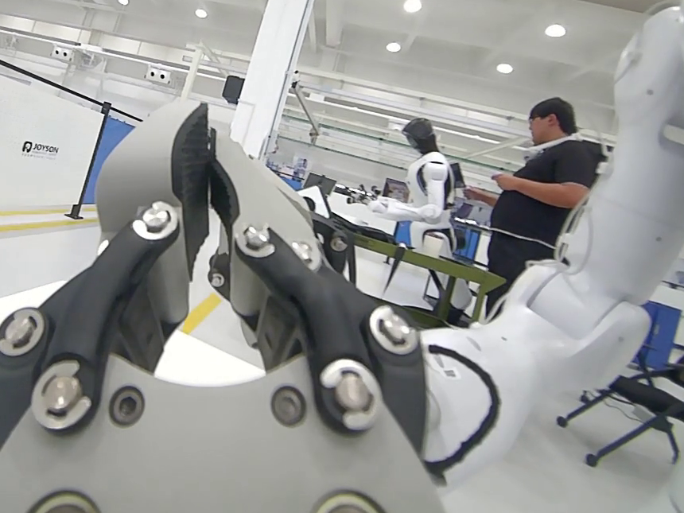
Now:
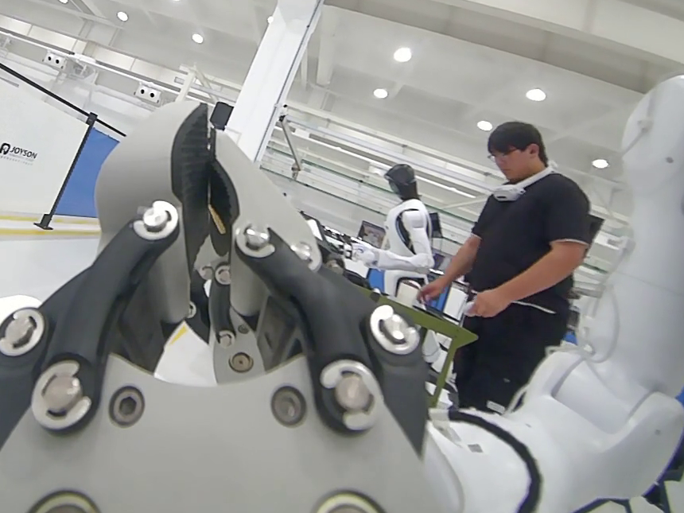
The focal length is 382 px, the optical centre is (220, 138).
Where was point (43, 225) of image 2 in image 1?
[73, 215]
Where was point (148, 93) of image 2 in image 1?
[158, 75]
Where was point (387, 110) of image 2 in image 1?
[402, 63]
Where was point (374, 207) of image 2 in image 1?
[396, 163]
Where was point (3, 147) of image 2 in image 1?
[25, 145]
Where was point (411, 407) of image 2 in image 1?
on the gripper
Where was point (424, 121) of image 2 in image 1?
[440, 71]
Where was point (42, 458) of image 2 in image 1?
on the gripper
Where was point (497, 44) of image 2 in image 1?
out of view
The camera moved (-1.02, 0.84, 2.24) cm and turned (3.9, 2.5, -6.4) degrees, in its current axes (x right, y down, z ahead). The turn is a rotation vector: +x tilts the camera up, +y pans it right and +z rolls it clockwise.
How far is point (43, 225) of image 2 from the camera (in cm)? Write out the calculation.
Same point in image 1: (73, 215)
Lens distortion: small
Corrected for the turn = (73, 215) rotated by (-3.9, -2.5, 6.4) degrees = (42, 226)
Disparity in x = 42 - 43 = -1 px, too small to triangulate
Depth by eye ≈ 357.1 cm
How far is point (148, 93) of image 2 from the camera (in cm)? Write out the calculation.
Same point in image 1: (158, 75)
Lens distortion: small
Corrected for the turn = (158, 75) rotated by (-3.9, -2.5, 6.4) degrees = (147, 94)
Disparity in x = 147 - 148 = -1 px, too small to triangulate
Depth by eye ≈ 731.8 cm
